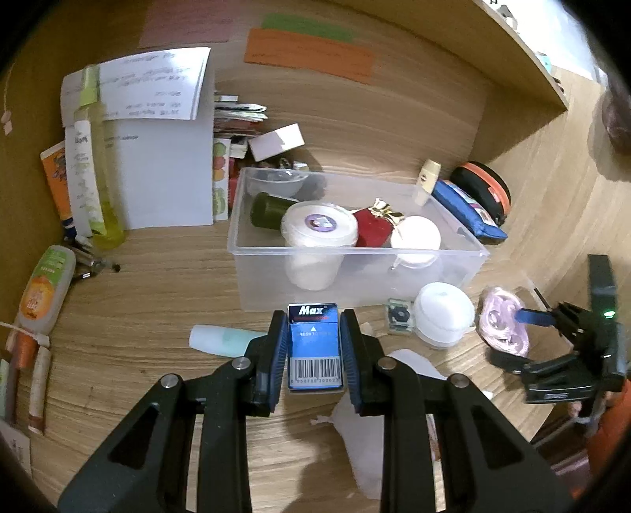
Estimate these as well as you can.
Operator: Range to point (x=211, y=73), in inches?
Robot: about 6.5 in
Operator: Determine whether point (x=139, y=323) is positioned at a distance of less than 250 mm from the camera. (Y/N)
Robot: Y
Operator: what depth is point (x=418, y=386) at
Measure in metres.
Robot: about 0.064 m
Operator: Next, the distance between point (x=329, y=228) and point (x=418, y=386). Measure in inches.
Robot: about 6.4 in
